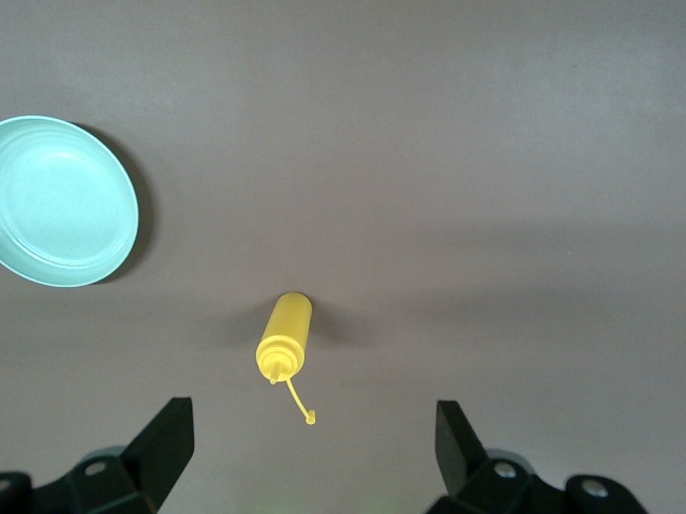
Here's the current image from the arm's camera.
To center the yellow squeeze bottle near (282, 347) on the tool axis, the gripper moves 4.8 centimetres to the left and 5.2 centimetres down.
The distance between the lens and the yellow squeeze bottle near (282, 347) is 39.8 centimetres.
